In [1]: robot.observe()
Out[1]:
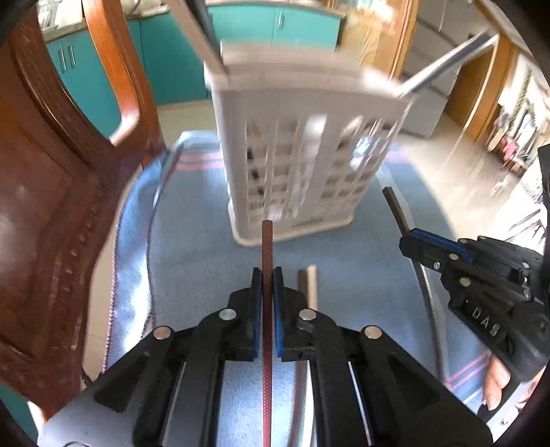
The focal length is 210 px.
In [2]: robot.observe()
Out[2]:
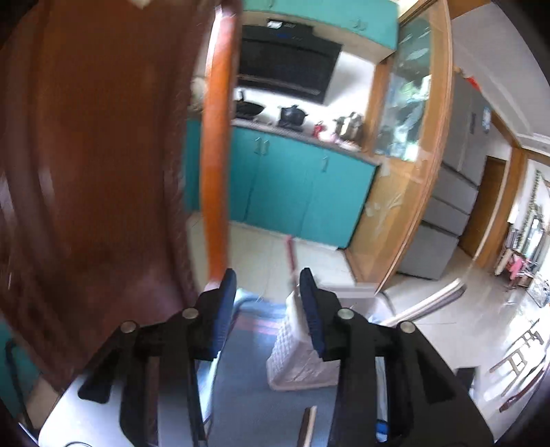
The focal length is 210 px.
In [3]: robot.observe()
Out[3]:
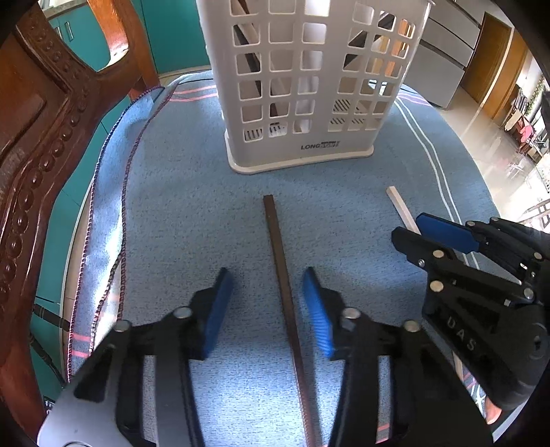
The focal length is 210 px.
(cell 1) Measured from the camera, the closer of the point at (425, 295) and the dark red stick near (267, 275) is the dark red stick near (267, 275).
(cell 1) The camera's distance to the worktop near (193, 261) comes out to 195 mm.
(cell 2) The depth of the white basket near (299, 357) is 206 mm.
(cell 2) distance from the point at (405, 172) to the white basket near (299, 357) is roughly 1217 mm
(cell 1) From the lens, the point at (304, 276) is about 196 mm away.
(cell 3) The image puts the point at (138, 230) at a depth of 134 mm.
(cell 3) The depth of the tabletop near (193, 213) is 144 mm.
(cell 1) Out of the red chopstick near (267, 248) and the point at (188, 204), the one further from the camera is the point at (188, 204).
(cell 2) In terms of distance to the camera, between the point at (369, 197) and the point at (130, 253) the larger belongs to the point at (369, 197).
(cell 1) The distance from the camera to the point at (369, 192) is 261 mm.
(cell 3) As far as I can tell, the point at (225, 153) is 170 mm from the camera.
